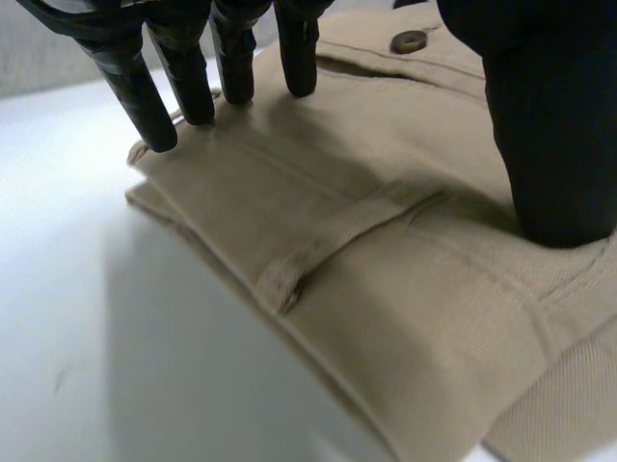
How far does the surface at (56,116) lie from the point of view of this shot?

Approximately 15.3 in.

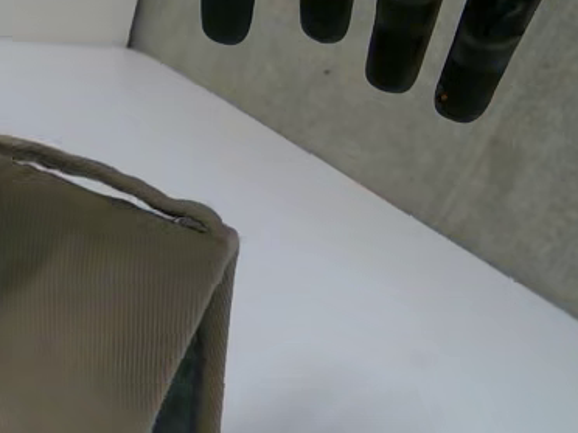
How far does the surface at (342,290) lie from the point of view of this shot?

Approximately 20.5 in.

